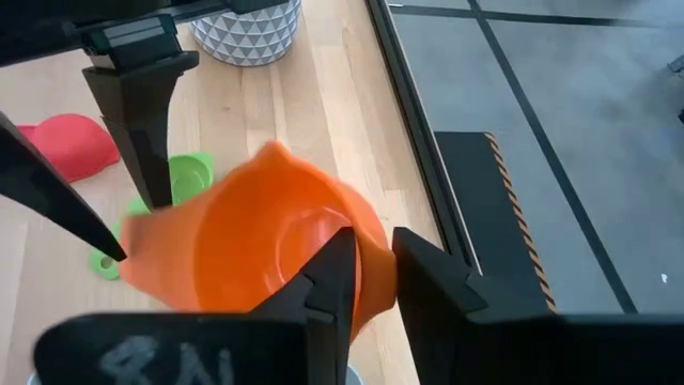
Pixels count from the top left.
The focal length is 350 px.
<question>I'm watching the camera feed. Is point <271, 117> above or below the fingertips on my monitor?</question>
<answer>Point <271, 117> appears above the fingertips in the photo.</answer>
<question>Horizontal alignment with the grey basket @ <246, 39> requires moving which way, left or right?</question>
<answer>Left, no doubt.</answer>
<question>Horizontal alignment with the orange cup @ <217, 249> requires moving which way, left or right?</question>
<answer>Left, no doubt.</answer>
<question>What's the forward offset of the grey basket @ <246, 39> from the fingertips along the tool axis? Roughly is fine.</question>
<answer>0.31 m from the fingertips.</answer>
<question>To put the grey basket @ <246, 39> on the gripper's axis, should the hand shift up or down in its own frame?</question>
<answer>Shift up.</answer>
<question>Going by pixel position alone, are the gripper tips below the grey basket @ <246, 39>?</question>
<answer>Yes.</answer>
